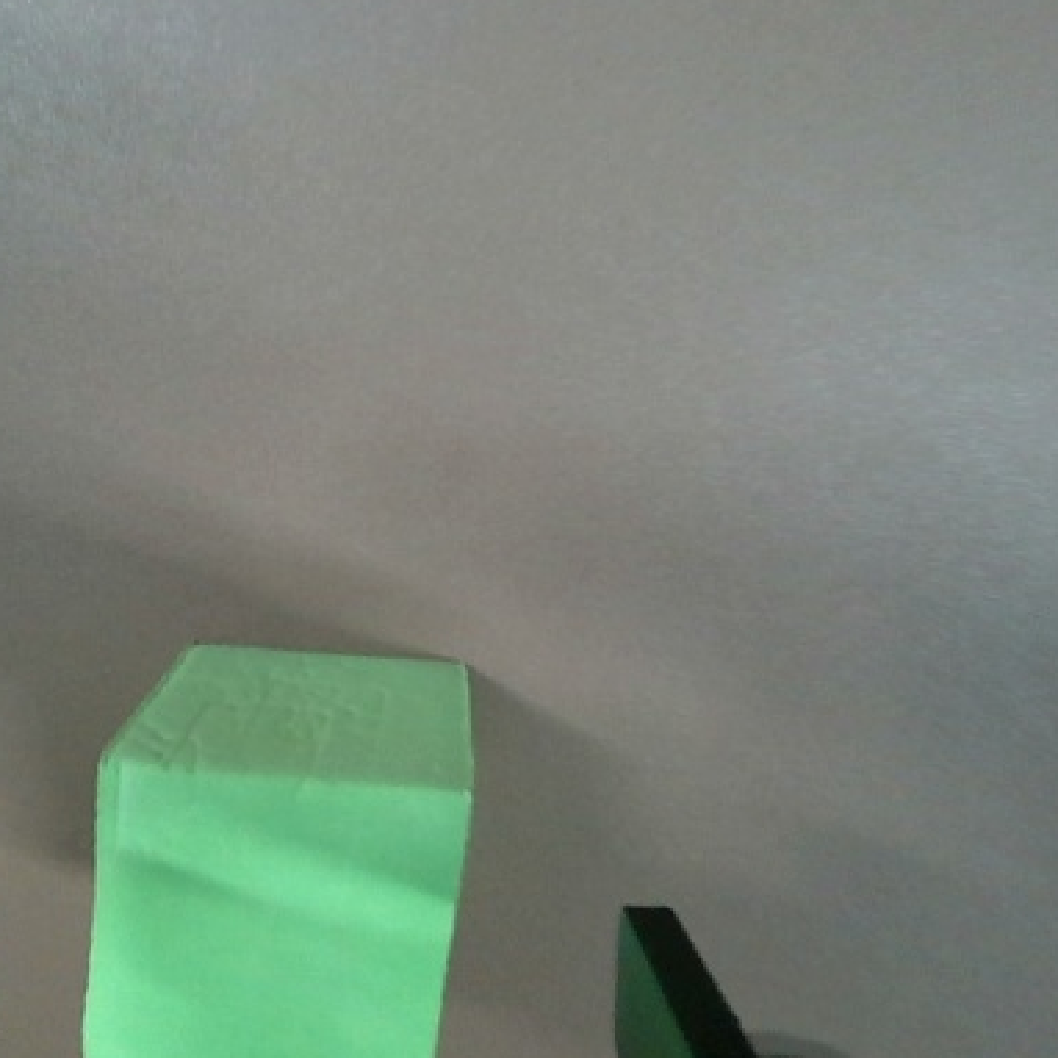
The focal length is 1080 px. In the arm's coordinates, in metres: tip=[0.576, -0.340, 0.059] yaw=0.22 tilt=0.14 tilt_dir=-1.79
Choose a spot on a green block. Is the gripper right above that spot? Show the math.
Green block: at (286, 790)
Where the gripper would land: (304, 957)
Gap right in the image ~ -0.002 m
Gap up in the image ~ 0.027 m
Image right, in the arm's axes = (cos(yaw), sin(yaw)) = (cos(0.22), sin(0.22)) = (0.976, 0.218)
Image up, in the arm's axes = (-sin(yaw), cos(yaw)) = (-0.218, 0.976)
Move = gap right * image right + gap up * image up = -0.002 * (0.976, 0.218) + 0.027 * (-0.218, 0.976) = (-0.008, 0.026) m
Target = tip + move = (0.576, -0.340) + (-0.008, 0.026) = (0.568, -0.314) m
Length of the move = sqrt((-0.008)**2 + 0.026**2) = 0.027 m
Lined up (within 0.02 m)? 0.027 >= 0.02, so no
